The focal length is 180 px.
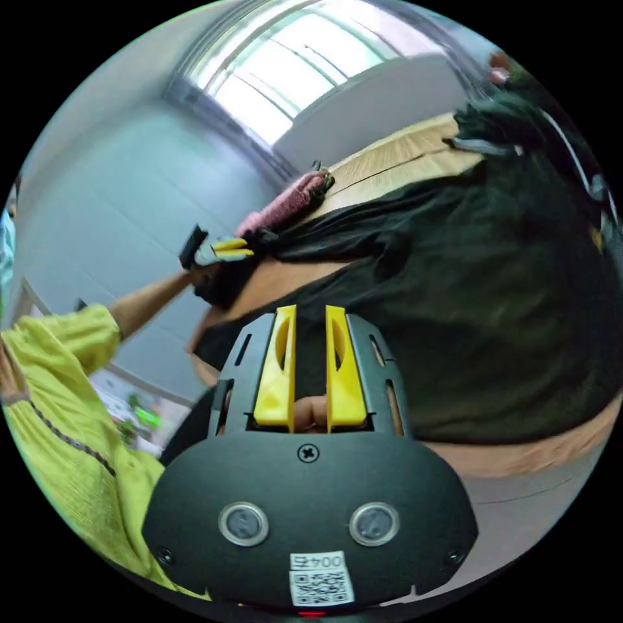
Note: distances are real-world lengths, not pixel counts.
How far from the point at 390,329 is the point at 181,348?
4.897 ft

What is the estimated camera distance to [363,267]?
0.865 ft

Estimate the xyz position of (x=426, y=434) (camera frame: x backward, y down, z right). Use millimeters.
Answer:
(-110, 93, 90)

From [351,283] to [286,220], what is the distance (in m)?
0.65

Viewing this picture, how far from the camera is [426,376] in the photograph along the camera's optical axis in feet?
0.45

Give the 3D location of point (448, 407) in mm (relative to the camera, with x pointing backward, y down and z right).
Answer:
(-108, 70, 106)

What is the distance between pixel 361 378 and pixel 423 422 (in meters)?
0.10

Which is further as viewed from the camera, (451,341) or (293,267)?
(293,267)

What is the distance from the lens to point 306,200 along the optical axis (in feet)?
2.13

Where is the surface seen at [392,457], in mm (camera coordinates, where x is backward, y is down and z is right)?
(-41, 41, 23)

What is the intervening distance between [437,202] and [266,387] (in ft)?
1.10

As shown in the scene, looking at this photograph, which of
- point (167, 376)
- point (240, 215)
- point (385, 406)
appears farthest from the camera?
point (240, 215)

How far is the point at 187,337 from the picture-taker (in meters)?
1.21

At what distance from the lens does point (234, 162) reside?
1.55 meters

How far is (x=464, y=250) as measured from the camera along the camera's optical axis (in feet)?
0.50

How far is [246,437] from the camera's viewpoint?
0.05 metres

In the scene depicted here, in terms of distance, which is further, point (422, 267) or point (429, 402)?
point (422, 267)

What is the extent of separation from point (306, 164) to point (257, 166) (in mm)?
639

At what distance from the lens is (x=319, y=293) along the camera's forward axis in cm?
30.9

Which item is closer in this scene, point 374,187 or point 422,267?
point 422,267

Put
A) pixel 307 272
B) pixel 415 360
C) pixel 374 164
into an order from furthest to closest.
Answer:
pixel 374 164, pixel 307 272, pixel 415 360

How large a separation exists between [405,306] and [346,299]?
0.286 ft

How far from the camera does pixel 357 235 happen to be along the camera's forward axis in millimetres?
306
